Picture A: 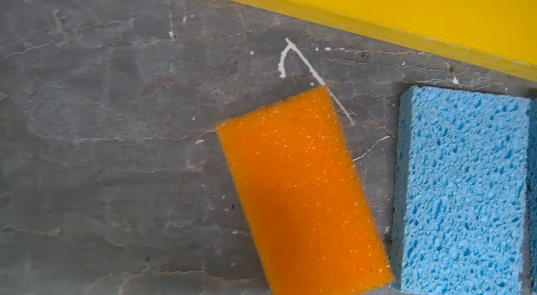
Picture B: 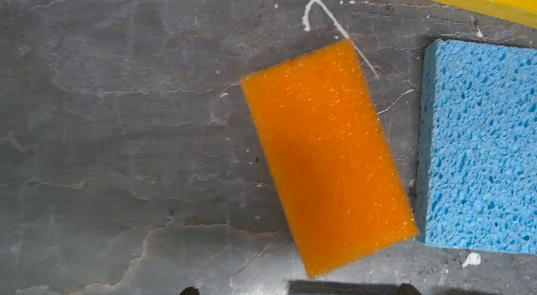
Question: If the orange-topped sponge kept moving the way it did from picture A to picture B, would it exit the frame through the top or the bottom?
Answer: the top

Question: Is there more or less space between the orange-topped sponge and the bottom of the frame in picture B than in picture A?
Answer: more

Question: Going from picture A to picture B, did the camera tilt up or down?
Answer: down

